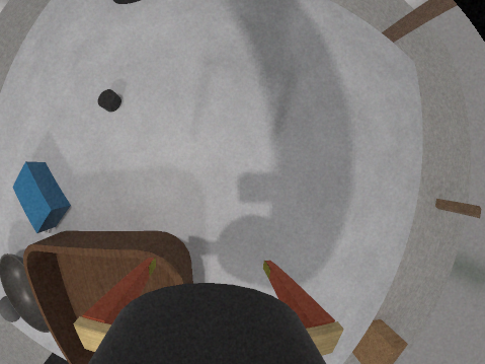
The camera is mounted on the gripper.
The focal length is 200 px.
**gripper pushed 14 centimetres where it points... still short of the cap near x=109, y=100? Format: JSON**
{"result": false}

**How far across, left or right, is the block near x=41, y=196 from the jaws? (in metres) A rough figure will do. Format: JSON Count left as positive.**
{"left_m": 0.20}

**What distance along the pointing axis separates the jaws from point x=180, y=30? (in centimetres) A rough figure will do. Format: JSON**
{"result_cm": 9}

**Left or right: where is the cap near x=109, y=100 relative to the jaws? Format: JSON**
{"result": "left"}

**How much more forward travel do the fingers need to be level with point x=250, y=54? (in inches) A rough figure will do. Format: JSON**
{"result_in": 3}

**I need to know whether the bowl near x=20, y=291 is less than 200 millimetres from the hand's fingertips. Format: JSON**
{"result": false}

